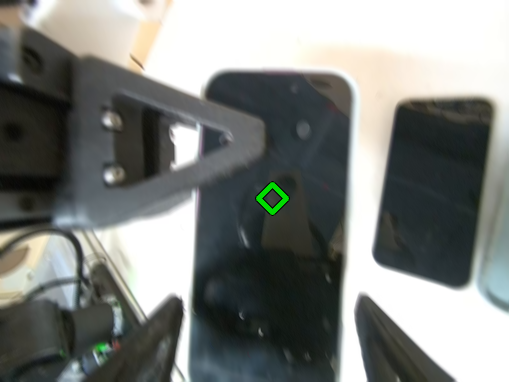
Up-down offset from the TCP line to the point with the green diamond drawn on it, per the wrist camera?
0.039 m up
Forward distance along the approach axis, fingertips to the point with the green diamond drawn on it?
0.023 m
